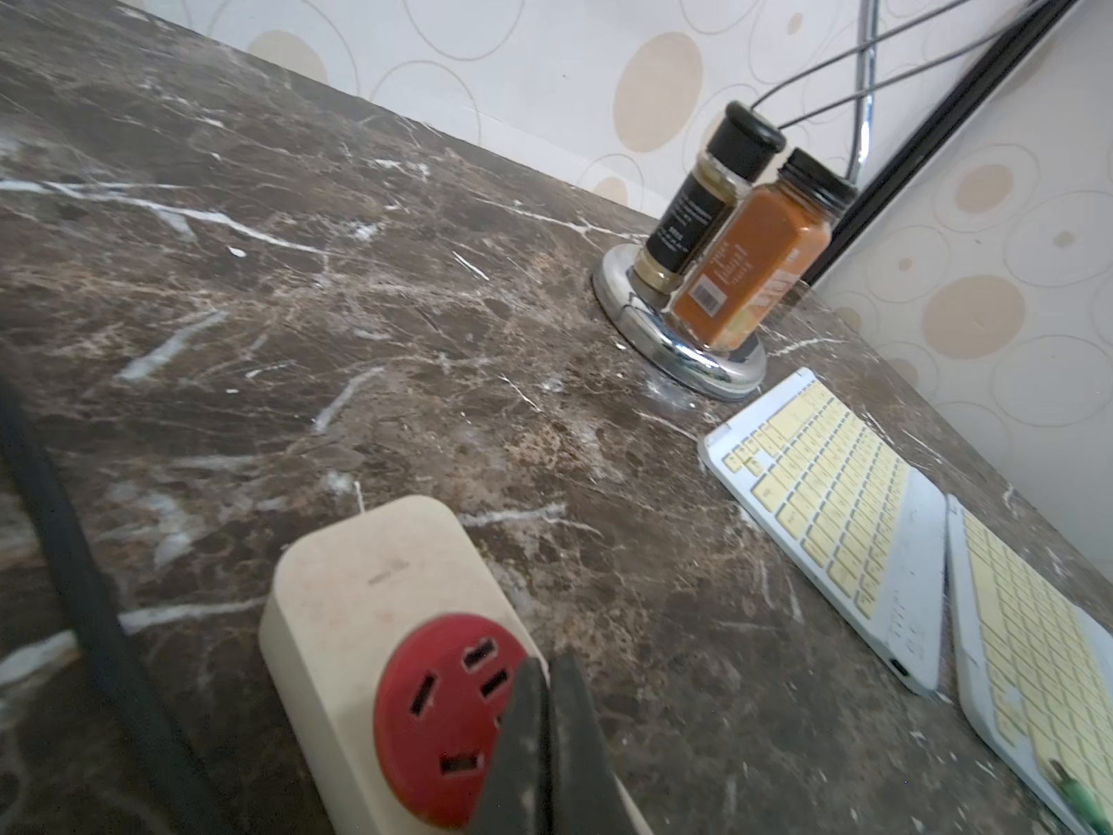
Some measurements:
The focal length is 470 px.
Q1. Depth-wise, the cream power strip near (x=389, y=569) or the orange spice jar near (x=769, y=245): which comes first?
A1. cream power strip

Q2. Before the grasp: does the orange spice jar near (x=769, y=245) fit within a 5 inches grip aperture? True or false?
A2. True.

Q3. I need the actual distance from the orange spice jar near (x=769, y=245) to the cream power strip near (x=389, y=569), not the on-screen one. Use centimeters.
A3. 25.2

